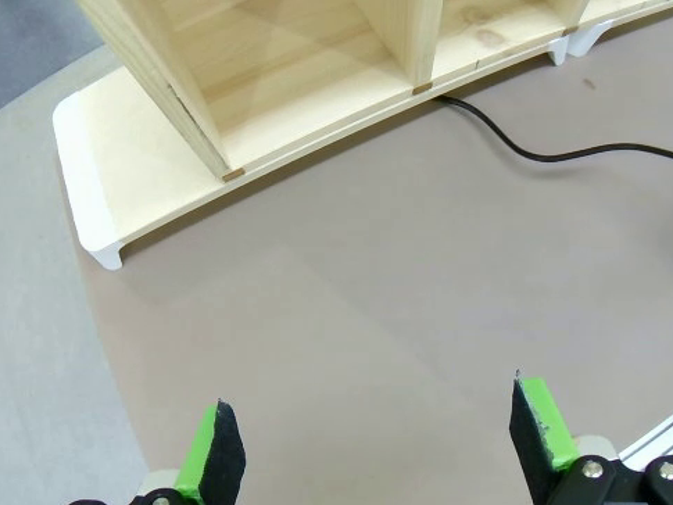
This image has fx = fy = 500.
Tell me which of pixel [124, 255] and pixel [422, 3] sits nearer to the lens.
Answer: pixel [422, 3]
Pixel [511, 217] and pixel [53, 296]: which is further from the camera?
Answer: pixel [53, 296]
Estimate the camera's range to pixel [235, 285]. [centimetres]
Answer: 48.4cm
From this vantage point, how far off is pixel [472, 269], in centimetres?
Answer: 46.8cm
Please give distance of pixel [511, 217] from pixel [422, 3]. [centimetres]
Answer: 23.3cm
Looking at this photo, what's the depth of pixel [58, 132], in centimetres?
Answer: 48.8cm
